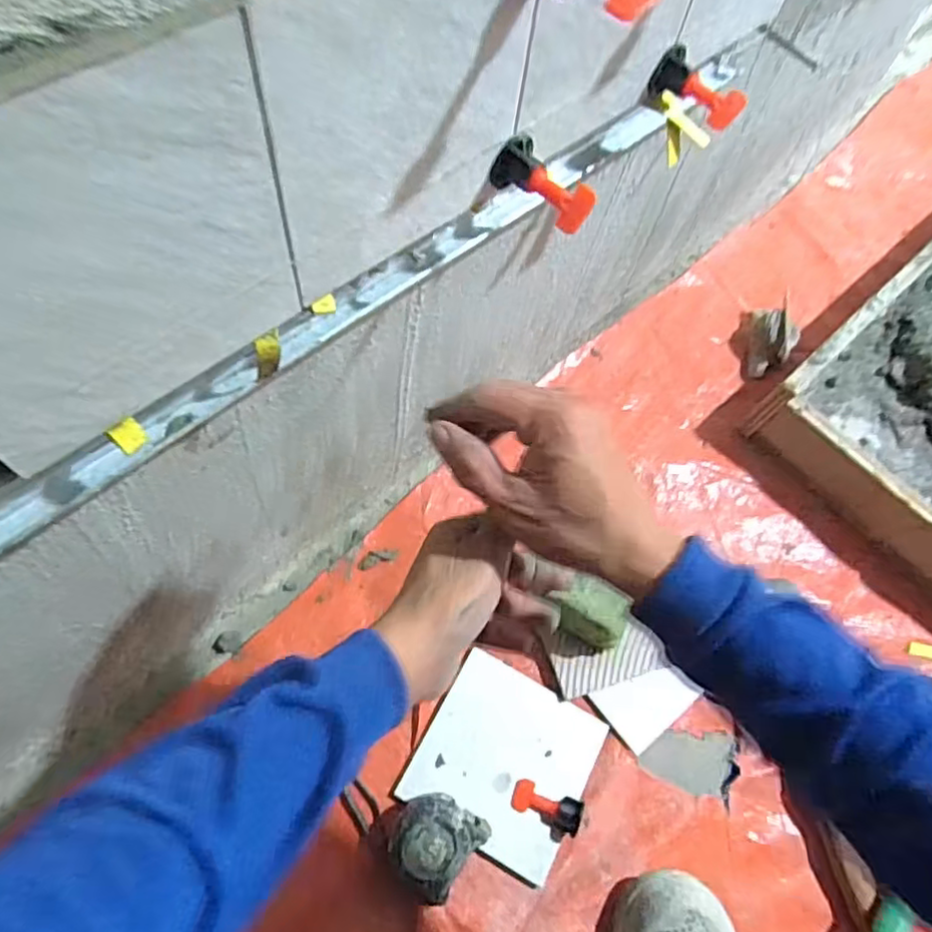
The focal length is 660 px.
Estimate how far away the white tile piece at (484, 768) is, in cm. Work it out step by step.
Opposite edges: (434, 711), (581, 798)
Physical size ~ 15.7 cm
Size in the image = sqrt((581 - 434)**2 + (798 - 711)**2) = 171 px
Distance from the camera = focal length * physical size / size in the image = 660 * 15.7 / 171 = 60.6 cm
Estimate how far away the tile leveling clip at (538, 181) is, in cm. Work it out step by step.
Opposite edges: (498, 152), (588, 217)
Physical size ~ 6.3 cm
Size in the image = sqrt((588 - 498)**2 + (217 - 152)**2) = 111 px
Distance from the camera = focal length * physical size / size in the image = 660 * 6.3 / 111 = 37.5 cm
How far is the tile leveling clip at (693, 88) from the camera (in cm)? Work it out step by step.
Opposite edges: (657, 64), (732, 123)
Physical size ~ 6.2 cm
Size in the image = sqrt((732 - 657)**2 + (123 - 64)**2) = 95 px
Distance from the camera = focal length * physical size / size in the image = 660 * 6.2 / 95 = 43.1 cm
